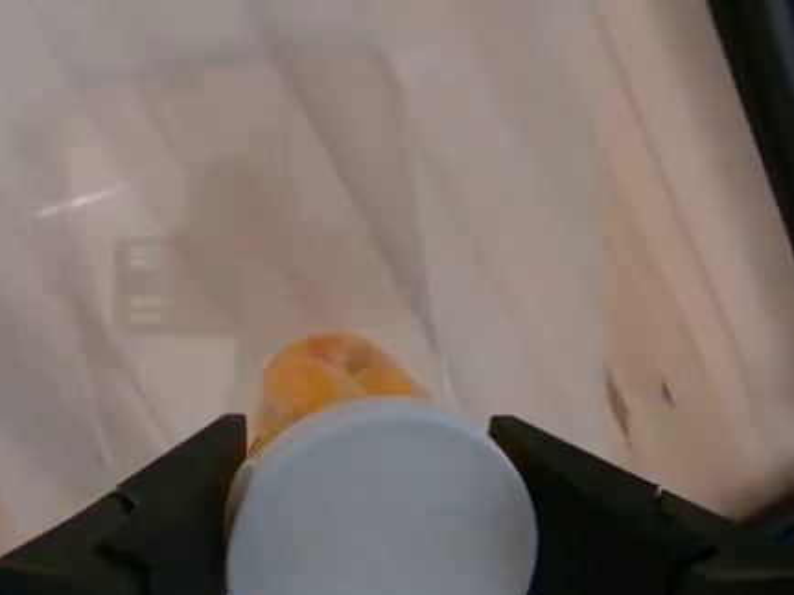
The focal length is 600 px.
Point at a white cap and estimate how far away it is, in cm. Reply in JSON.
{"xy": [382, 542], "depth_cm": 8.4}
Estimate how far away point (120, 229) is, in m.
0.18
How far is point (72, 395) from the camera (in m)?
0.20
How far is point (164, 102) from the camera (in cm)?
17.9
